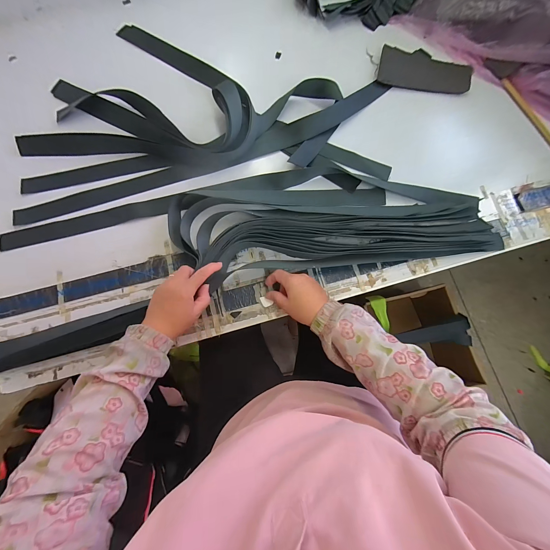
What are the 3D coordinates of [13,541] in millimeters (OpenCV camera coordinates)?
(-212, 215, 204)

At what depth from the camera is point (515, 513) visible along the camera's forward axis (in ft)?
0.572

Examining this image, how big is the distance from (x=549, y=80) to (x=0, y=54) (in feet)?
3.945

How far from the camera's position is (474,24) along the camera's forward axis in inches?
21.74

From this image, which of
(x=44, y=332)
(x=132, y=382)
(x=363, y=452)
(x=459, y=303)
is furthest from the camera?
(x=459, y=303)

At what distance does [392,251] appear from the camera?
0.501 metres

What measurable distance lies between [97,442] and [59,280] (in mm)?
339

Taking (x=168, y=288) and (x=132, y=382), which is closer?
(x=132, y=382)

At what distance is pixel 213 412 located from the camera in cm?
53.7

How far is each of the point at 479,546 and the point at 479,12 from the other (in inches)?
34.79

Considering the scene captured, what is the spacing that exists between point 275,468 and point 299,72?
0.741 m

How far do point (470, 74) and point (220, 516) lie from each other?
888 mm

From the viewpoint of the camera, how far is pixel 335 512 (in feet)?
0.617

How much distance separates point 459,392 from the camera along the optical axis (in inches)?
11.54

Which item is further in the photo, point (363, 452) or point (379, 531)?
point (363, 452)

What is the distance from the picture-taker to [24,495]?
0.758 ft

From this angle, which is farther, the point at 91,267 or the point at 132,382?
the point at 91,267

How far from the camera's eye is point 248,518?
0.205 metres

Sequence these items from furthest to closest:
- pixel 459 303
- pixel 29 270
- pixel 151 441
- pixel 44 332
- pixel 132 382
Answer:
1. pixel 459 303
2. pixel 151 441
3. pixel 29 270
4. pixel 44 332
5. pixel 132 382

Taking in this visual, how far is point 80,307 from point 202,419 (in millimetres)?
323

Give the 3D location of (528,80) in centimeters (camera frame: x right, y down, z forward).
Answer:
(54.7, -42.1, 54.5)

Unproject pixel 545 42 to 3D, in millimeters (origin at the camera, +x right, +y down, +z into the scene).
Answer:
(544, -467, 507)

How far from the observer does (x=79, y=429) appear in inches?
10.98
